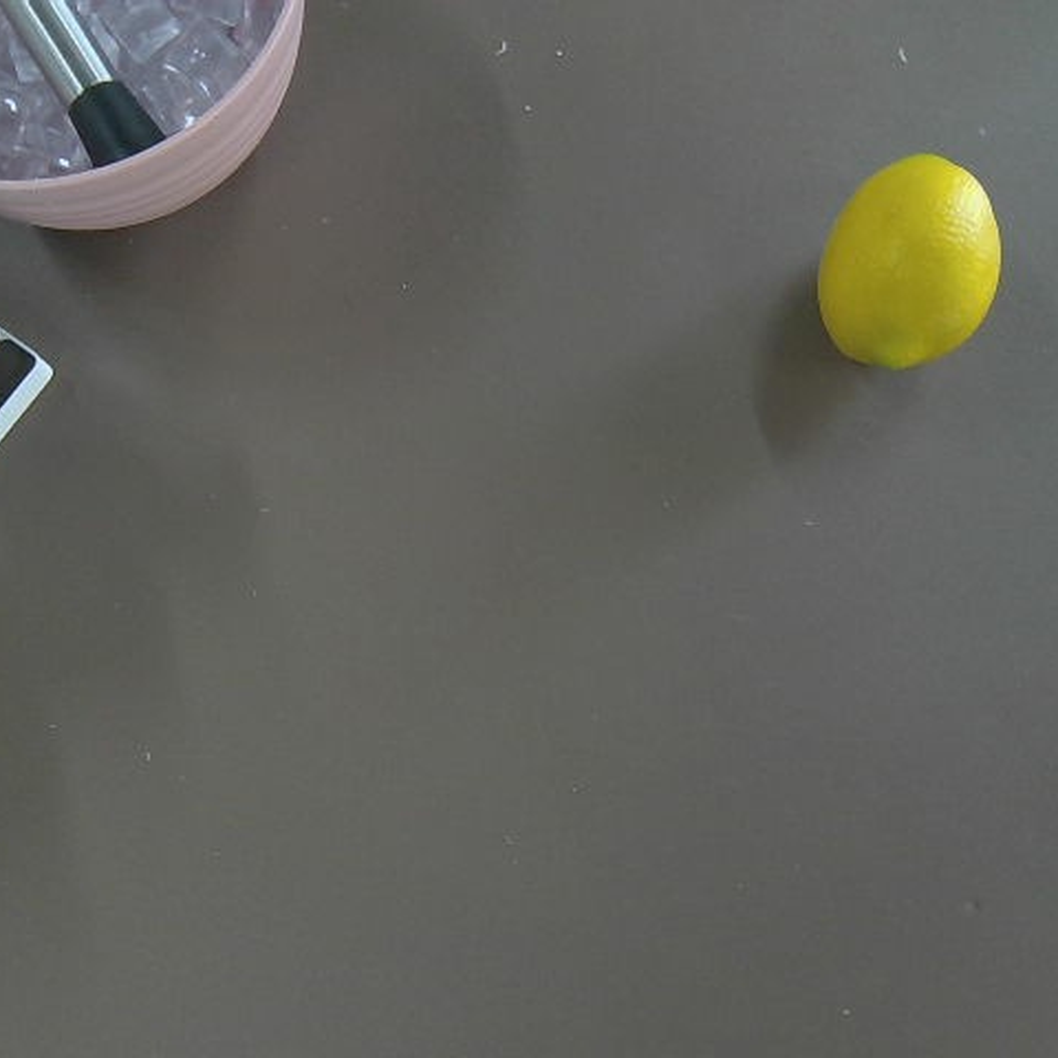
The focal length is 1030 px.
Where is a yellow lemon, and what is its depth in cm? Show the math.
Pixel: (909, 265)
Opposite edges: (909, 157), (909, 366)
Span in pixels = 366 − 157 = 209 px
Physical span ≈ 8.3 cm
Depth = focal length × physical span / span in pixels = 1030 × 8.3 / 209 = 40.9 cm
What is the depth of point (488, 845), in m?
0.404
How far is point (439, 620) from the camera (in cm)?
42.3
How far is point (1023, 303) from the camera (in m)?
0.442
